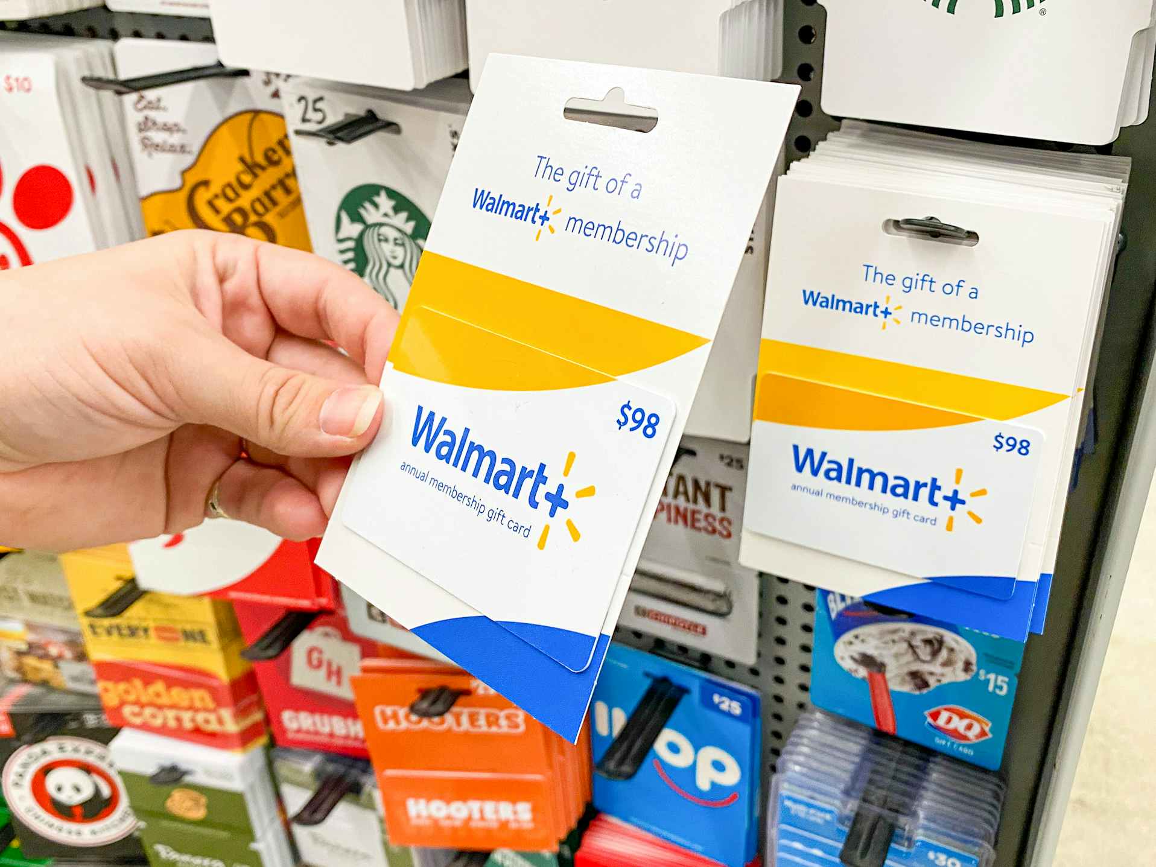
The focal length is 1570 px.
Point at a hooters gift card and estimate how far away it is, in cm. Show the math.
Location: (466, 761)
Opposite edges: (353, 682), (572, 825)
Apparent span = √((572 − 353)² + (825 − 682)²) = 262 px
Real span ≈ 12.7 cm
Depth = focal length × real span ÷ apparent span = 1570 × 12.7 ÷ 262 = 76.1 cm
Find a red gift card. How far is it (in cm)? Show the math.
Location: (181, 703)
Opposite edges: (96, 685), (263, 720)
Apparent span = √((263 − 96)² + (720 − 685)²) = 171 px
Real span ≈ 9.3 cm
Depth = focal length × real span ÷ apparent span = 1570 × 9.3 ÷ 171 = 85.4 cm
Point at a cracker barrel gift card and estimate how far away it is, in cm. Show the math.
Location: (210, 148)
Opposite edges: (127, 40), (298, 247)
Apparent span = √((298 − 127)² + (247 − 40)²) = 268 px
Real span ≈ 12.0 cm
Depth = focal length × real span ÷ apparent span = 1570 × 12.0 ÷ 268 = 70.3 cm
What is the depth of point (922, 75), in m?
0.526
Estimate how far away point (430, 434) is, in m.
0.543
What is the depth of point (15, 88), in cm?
67.4
